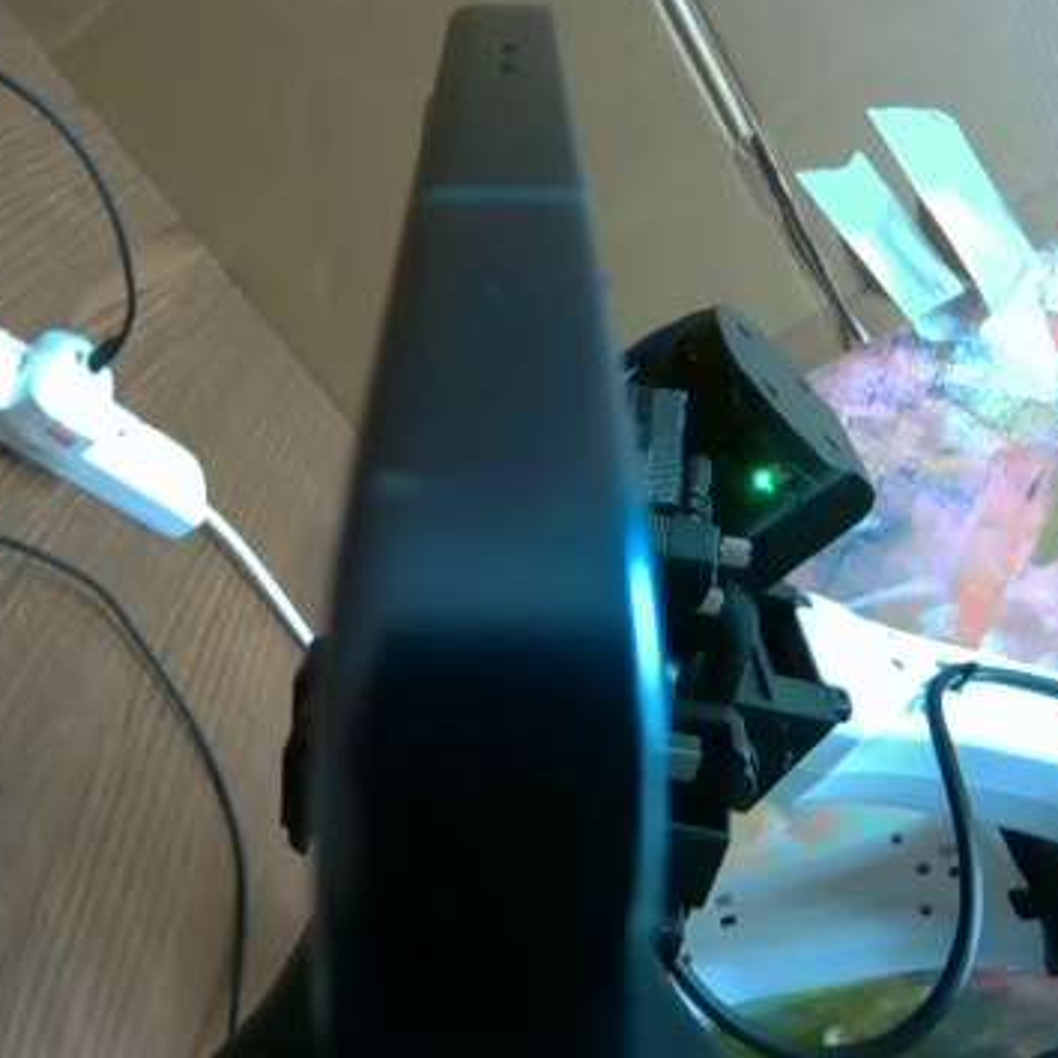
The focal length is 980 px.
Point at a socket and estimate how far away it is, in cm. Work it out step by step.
Location: (19, 387)
Opposite edges: (33, 458), (86, 365)
Apparent size = √((86 − 33)² + (458 − 365)²) = 107 px
Actual size ≈ 6.3 cm
Distance from the camera = focal length × actual size ÷ apparent size = 980 × 6.3 ÷ 107 = 57.7 cm
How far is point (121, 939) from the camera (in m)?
0.457
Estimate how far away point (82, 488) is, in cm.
58.3
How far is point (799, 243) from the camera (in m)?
0.832
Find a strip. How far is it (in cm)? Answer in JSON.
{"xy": [847, 189], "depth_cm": 80.5}
